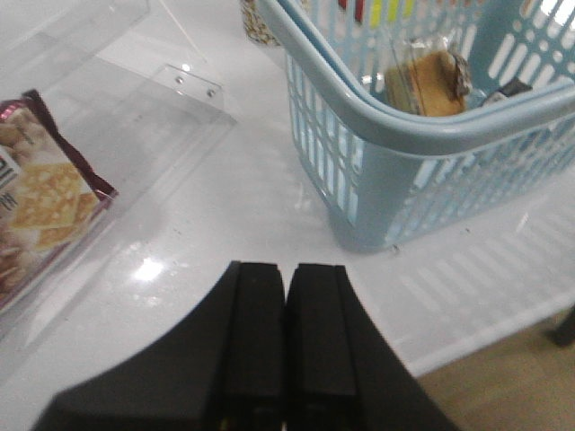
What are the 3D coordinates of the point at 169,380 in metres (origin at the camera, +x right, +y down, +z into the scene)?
(-0.018, 0.028, 0.068)

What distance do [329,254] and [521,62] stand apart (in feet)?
1.002

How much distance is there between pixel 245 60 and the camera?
0.584 metres

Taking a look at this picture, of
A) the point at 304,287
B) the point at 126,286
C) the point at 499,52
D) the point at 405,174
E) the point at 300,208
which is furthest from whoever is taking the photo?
the point at 499,52

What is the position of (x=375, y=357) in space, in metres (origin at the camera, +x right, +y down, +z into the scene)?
(0.016, 0.029, 0.079)

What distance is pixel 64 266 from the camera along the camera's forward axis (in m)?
0.391

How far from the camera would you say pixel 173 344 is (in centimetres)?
7.8

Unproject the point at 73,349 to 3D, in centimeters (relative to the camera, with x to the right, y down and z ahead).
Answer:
(-16.9, 12.2, 35.0)

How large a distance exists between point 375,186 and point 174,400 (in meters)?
0.275

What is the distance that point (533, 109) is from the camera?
10.23 inches

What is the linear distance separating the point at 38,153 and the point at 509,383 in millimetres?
1074

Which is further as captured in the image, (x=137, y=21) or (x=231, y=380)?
(x=137, y=21)

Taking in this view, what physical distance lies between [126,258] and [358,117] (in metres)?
0.258

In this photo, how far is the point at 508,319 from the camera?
0.371 m

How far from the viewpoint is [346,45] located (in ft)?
1.443

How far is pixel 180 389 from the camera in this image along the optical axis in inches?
2.59

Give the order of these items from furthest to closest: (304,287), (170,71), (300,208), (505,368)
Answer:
(505,368)
(170,71)
(300,208)
(304,287)

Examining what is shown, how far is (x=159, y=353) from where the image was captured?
75mm

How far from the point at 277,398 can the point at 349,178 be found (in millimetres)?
290

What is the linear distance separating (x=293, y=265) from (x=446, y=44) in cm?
30.0

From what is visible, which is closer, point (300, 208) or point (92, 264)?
point (92, 264)

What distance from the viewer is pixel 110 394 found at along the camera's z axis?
6.4 cm

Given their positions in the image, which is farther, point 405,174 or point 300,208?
point 300,208
